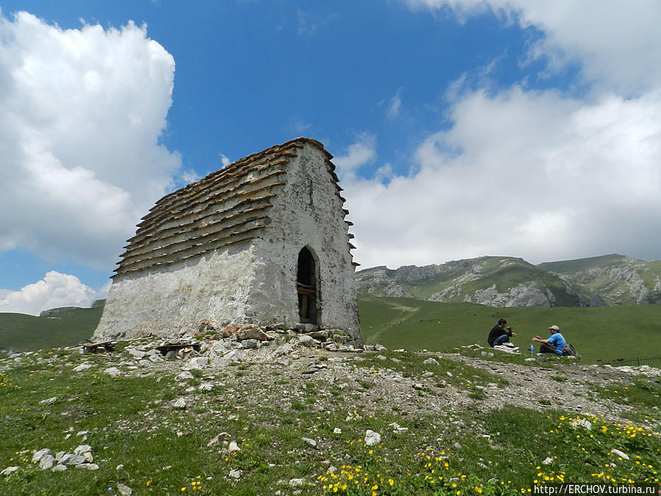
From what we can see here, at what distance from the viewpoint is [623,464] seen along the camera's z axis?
6.08 meters

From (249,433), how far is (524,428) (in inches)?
237

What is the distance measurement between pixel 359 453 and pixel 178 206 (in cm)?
2218

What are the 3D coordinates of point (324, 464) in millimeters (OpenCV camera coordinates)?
(-96, 3756, 5949)

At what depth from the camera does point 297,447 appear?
6422 mm

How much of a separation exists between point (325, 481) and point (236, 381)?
5219mm

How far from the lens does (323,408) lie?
8.20 m

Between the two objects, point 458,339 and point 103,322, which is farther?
point 458,339

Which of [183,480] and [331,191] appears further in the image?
[331,191]

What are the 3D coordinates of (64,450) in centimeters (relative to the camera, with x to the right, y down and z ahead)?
(-468, 357, 604)

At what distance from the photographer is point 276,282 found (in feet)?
56.0

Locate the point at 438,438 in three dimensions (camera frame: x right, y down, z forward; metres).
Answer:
(2.17, 3.84, 6.93)

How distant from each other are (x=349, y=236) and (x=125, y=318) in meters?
15.9

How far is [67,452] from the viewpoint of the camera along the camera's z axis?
602 centimetres

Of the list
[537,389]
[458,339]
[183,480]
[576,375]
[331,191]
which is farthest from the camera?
[458,339]

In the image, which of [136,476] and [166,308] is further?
[166,308]

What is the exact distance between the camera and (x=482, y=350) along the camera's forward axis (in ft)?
61.1

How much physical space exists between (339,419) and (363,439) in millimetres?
969

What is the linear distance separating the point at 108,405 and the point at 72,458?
261cm

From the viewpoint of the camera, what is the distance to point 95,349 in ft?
52.3

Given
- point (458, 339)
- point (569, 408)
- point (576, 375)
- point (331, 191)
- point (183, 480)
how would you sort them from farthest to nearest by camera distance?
point (458, 339)
point (331, 191)
point (576, 375)
point (569, 408)
point (183, 480)

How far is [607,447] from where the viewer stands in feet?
21.8

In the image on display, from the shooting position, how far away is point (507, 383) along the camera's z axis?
37.7 feet
